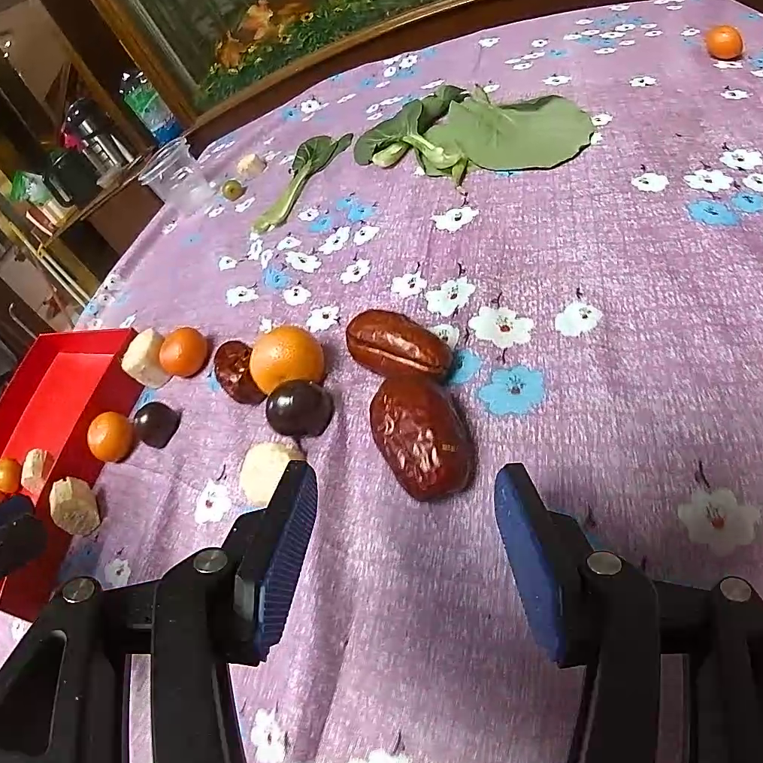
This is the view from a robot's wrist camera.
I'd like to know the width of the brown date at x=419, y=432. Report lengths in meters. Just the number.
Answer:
0.030
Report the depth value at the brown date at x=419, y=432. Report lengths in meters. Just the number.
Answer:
0.155
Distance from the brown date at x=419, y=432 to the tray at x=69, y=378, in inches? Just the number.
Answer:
15.8
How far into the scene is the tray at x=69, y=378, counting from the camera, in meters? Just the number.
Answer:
0.373
